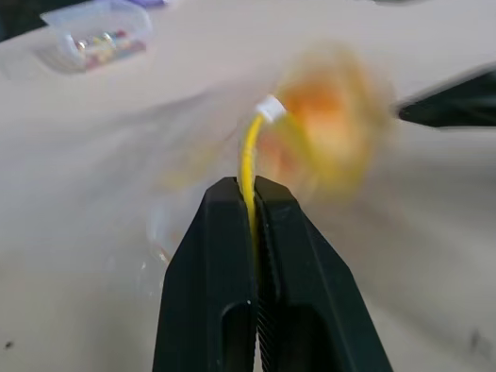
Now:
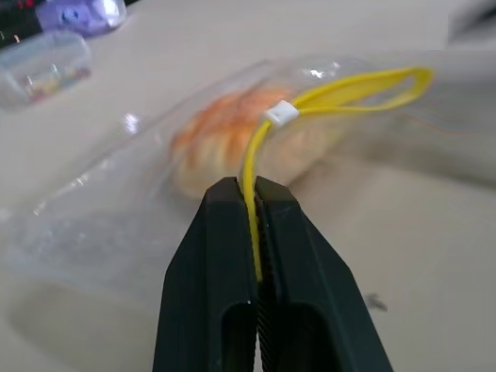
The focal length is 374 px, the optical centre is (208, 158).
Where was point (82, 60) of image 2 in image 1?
[142, 33]
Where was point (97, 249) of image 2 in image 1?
hidden
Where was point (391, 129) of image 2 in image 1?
[480, 165]
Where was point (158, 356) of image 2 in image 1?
on the gripper
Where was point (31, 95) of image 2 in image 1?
[85, 61]
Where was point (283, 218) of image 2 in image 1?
on the gripper
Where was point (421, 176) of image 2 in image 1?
out of view
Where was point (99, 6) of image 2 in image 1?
out of view
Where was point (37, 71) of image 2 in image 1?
[92, 36]
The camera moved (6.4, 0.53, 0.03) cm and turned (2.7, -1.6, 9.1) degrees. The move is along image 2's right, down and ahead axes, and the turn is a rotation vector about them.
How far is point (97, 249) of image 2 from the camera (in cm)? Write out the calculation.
In image 1: hidden, so can't triangulate
Estimated depth ≈ 20.2 cm
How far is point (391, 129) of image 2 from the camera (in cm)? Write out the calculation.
In image 1: (480, 165)
Lens distortion: small
Without the rotation = (480, 165) rotated by (-2.7, 1.6, -9.1) degrees = (495, 138)
Parallax in x = 495 − 391 = 104 px
Pixels from centre = 495 − 208 = 287 px
Depth = (focal length × move right − pixels from centre × move ahead) ÷ parallax = (374 × 6.4 − 287 × 0.03) ÷ 104 = (2393.6 − 8.61) ÷ 104 = 2384.99 ÷ 104 = 22.9 cm
